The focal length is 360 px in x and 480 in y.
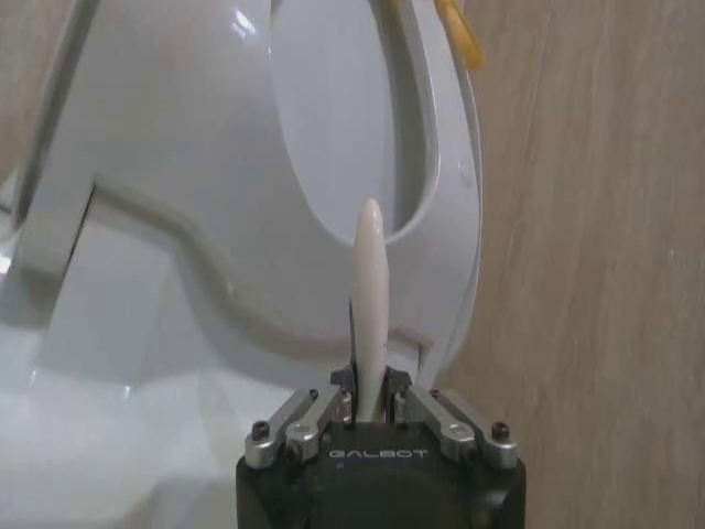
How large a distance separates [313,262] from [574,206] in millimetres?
566

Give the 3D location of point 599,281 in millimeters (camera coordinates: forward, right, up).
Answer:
(589, 407, -13)

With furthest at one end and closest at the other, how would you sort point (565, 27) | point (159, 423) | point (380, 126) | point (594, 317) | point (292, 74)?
point (565, 27) > point (594, 317) > point (380, 126) > point (292, 74) > point (159, 423)

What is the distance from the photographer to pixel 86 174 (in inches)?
8.31

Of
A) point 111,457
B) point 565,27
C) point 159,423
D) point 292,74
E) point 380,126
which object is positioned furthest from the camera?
point 565,27

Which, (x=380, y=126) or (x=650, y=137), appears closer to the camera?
(x=380, y=126)

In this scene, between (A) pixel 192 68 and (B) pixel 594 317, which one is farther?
(B) pixel 594 317

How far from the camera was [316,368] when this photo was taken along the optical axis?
34.3 cm

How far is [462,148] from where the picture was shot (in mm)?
433

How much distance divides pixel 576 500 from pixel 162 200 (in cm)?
62.3

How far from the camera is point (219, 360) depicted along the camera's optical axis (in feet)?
0.947

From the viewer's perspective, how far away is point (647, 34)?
0.645m

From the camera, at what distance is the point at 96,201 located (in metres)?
0.219

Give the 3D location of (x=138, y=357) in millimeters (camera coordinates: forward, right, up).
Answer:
(241, -145, -43)

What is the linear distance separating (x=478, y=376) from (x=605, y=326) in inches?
8.84

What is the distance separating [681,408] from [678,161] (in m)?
0.287

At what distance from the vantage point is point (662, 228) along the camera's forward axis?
1.798 feet

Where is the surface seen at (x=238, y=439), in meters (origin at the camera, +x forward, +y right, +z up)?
(0.268, -0.086, -0.094)

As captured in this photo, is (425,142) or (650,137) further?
(650,137)

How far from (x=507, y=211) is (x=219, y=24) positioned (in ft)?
2.134

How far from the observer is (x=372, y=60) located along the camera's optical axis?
44.6 cm

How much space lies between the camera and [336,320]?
32.7 cm

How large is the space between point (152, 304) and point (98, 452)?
0.242ft
